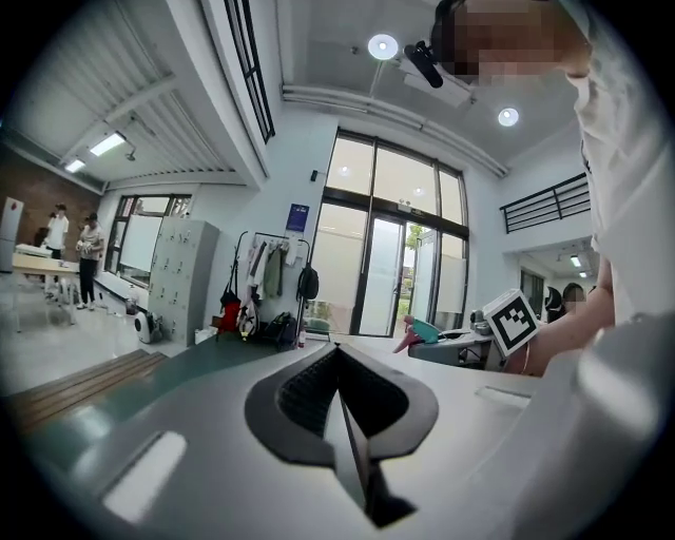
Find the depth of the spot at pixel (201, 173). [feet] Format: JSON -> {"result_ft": 7}
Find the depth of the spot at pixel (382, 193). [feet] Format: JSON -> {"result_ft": 10}
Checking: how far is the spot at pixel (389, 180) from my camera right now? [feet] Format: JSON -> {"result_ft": 10}
